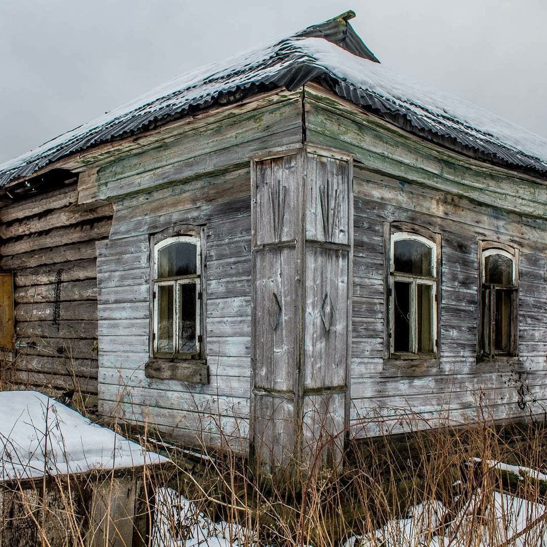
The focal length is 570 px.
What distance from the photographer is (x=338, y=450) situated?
474 centimetres

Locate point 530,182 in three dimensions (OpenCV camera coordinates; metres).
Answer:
(3.19, -1.14, 7.05)

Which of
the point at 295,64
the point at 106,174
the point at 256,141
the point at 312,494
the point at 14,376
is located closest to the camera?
the point at 312,494

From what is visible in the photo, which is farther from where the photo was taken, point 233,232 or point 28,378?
point 28,378

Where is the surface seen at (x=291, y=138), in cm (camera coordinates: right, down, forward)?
(15, -112, 471)

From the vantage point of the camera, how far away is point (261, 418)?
463cm

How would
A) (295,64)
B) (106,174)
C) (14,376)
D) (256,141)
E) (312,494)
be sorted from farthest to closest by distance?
1. (14,376)
2. (106,174)
3. (256,141)
4. (295,64)
5. (312,494)

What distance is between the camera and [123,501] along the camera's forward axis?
2590 millimetres

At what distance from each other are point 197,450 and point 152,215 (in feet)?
8.06

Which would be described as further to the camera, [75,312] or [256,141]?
[75,312]

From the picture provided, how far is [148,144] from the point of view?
592 cm

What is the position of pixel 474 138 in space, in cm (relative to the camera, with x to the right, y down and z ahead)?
(213, -143, 601)

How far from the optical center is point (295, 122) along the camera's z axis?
4.69 metres

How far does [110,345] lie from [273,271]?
273 cm

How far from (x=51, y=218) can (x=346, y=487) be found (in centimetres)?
527

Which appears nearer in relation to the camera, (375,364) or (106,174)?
(375,364)

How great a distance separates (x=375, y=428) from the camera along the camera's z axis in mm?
5238

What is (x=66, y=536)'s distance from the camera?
91.4 inches

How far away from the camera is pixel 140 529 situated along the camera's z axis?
2734 mm

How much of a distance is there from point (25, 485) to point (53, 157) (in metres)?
4.84

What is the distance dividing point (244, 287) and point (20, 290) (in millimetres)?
4781

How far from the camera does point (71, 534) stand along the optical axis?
2484 millimetres

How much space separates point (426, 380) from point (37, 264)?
5453 millimetres
